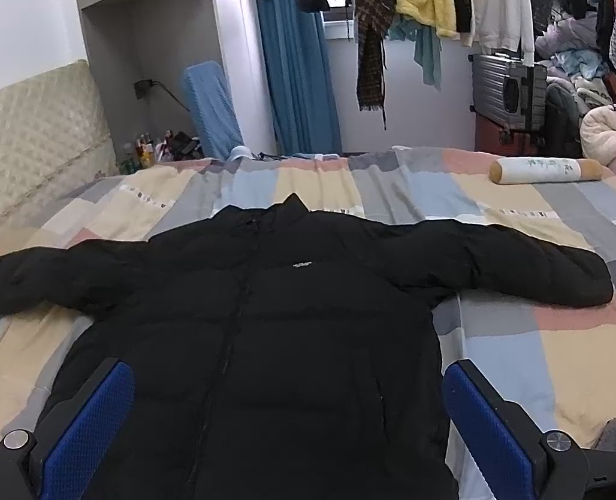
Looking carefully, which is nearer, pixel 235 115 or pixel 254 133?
pixel 235 115

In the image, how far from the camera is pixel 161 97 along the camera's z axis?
4.945 feet

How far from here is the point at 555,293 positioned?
0.500m

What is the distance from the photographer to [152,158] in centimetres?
139.5

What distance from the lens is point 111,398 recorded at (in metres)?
0.091

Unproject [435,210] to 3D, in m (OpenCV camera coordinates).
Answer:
(0.286, -0.088, 0.791)

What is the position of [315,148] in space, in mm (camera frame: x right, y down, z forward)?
(52, -647, 2302)

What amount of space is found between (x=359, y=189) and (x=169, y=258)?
48.9cm

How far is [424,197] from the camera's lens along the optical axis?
2.777 ft

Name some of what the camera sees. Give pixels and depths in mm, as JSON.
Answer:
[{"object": "rolled white bolster", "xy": [546, 170], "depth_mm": 852}]

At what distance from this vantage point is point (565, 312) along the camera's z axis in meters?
0.495

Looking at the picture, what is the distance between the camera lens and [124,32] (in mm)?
1269

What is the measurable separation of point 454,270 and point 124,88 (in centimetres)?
148.2

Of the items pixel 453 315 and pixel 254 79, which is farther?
pixel 254 79

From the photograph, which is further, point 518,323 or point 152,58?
point 152,58

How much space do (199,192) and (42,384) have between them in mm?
669

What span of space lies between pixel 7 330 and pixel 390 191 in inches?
36.23

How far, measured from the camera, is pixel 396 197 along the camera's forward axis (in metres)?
0.855
